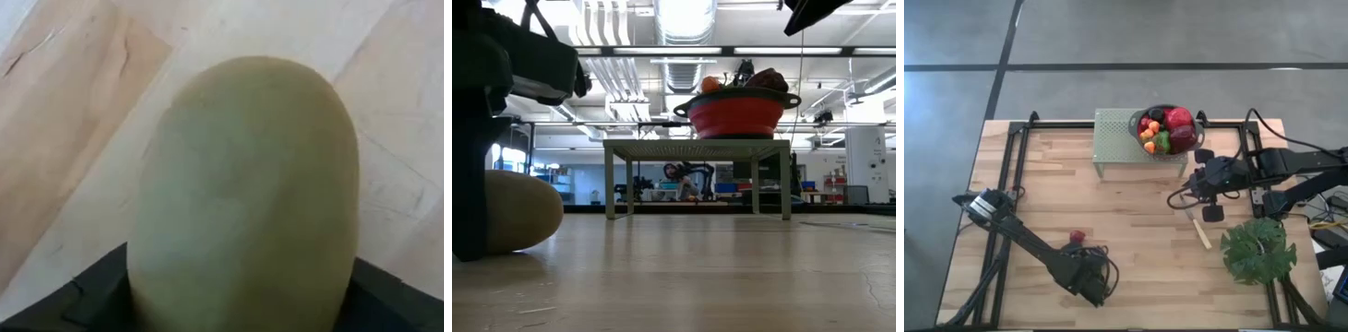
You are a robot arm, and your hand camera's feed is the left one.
End effector frame, image vertical: up or down toward the kiwi near x=245, y=211?
A. up
B. down
Answer: A
